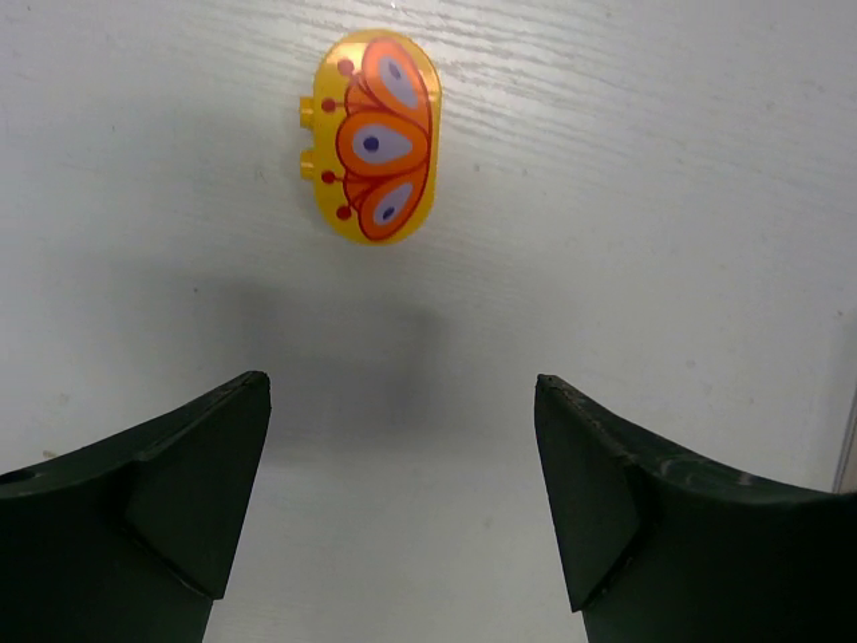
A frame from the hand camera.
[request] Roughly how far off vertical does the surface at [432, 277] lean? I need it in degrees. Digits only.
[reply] 90
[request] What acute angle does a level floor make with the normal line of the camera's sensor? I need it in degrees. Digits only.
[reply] 68
